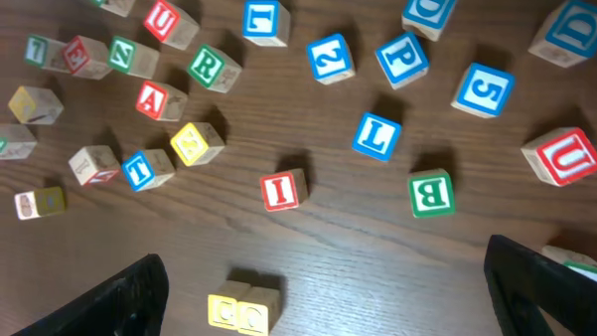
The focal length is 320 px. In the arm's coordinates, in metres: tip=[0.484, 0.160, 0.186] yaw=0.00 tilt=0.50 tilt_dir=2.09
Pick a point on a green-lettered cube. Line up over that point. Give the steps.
Green-lettered cube: at (429, 183)
Spot straight below the gripper: (374, 196)
Offset right in the picture: about 0.043 m
Offset up in the picture: about 0.015 m
Picture right, in the arm's axes = (cos(yaw), sin(yaw)) = (cos(0.00), sin(0.00)) = (1.000, 0.000)
Picture up, in the arm's axes = (-sin(yaw), cos(yaw)) = (0.000, 1.000)
Move = offset right * picture right + offset up * picture up = 0.043 * (1.000, 0.000) + 0.015 * (0.000, 1.000) = (0.043, 0.015) m
Target = tip + move = (0.484, 0.160) + (0.043, 0.015) = (0.527, 0.175) m
Length of the move = sqrt(0.043^2 + 0.015^2) = 0.046 m
Already lined up (within 0.02 m)? 0.046 >= 0.02, so no
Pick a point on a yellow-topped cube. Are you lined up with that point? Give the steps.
Yellow-topped cube: at (197, 142)
Spot straight below the gripper: (374, 196)
Offset right in the picture: about -0.155 m
Offset up in the picture: about 0.046 m
Picture right, in the arm's axes = (cos(yaw), sin(yaw)) = (cos(0.00), sin(0.00)) = (1.000, 0.000)
Picture up, in the arm's axes = (-sin(yaw), cos(yaw)) = (0.000, 1.000)
Move = offset right * picture right + offset up * picture up = -0.155 * (1.000, 0.000) + 0.046 * (0.000, 1.000) = (-0.155, 0.046) m
Target = tip + move = (0.484, 0.160) + (-0.155, 0.046) = (0.329, 0.206) m
Length of the move = sqrt((-0.155)^2 + 0.046^2) = 0.162 m
Lined up (within 0.02 m)? 0.162 >= 0.02, so no
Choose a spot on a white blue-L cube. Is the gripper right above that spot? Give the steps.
White blue-L cube: at (579, 24)
Spot straight below the gripper: (374, 196)
Offset right in the picture: about 0.134 m
Offset up in the picture: about 0.120 m
Picture right, in the arm's axes = (cos(yaw), sin(yaw)) = (cos(0.00), sin(0.00)) = (1.000, 0.000)
Picture up, in the arm's axes = (-sin(yaw), cos(yaw)) = (0.000, 1.000)
Move = offset right * picture right + offset up * picture up = 0.134 * (1.000, 0.000) + 0.120 * (0.000, 1.000) = (0.134, 0.120) m
Target = tip + move = (0.484, 0.160) + (0.134, 0.120) = (0.618, 0.280) m
Length of the move = sqrt(0.134^2 + 0.120^2) = 0.180 m
Lined up (within 0.02 m)? 0.180 >= 0.02, so no
